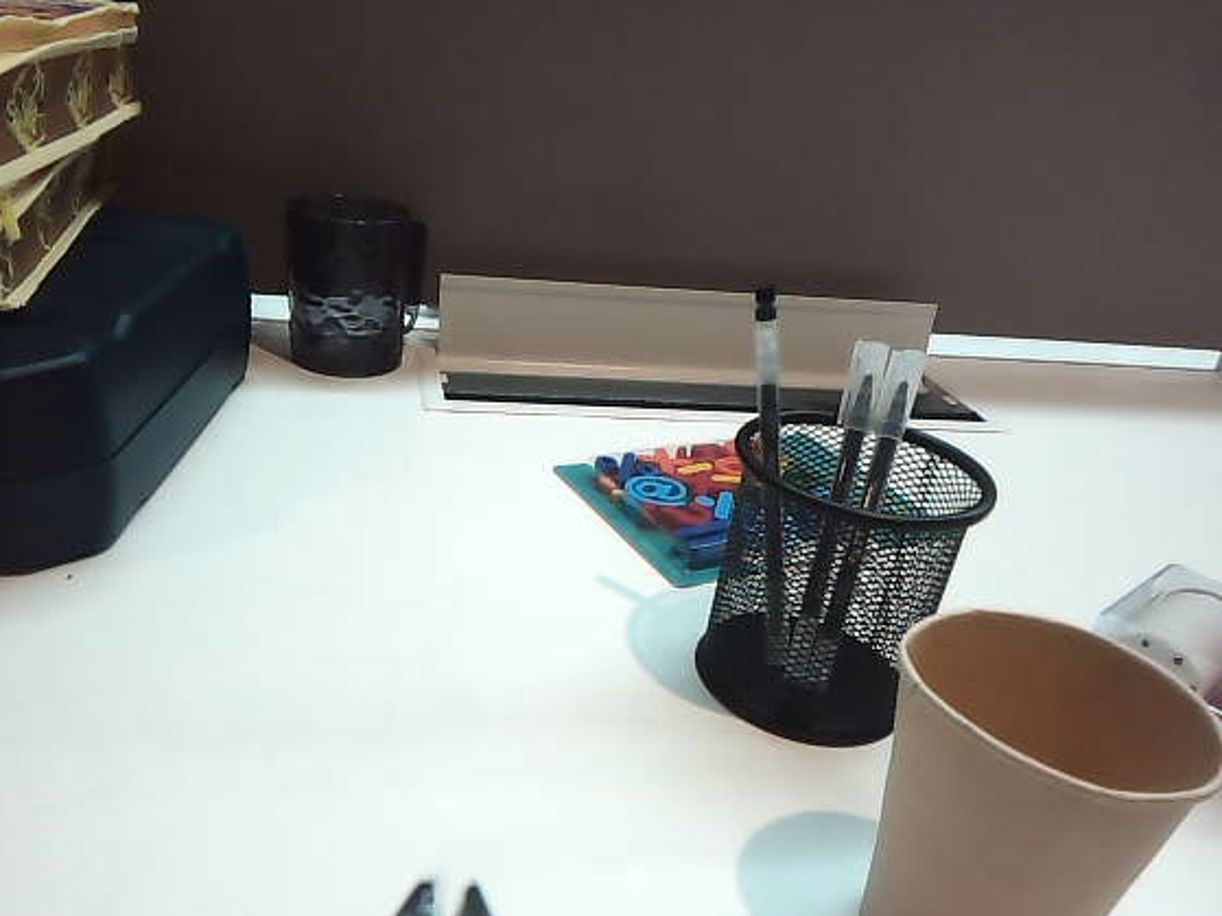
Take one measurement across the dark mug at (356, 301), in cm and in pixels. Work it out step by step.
Actual span ≈ 11.6 cm
Endpoints: (356, 197), (356, 377)
Span in the image = 377 − 197 = 180 px
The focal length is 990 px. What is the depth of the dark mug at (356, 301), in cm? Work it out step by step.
Distance = focal length × actual span / span in the image = 990 × 11.6 / 180 = 63.8 cm
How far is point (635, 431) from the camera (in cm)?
61.0
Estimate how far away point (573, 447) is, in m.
0.580
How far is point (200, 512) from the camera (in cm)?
46.8
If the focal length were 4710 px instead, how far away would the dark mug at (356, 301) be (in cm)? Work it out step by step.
Distance = focal length × actual span / span in the image = 4710 × 11.6 / 180 = 303.5 cm
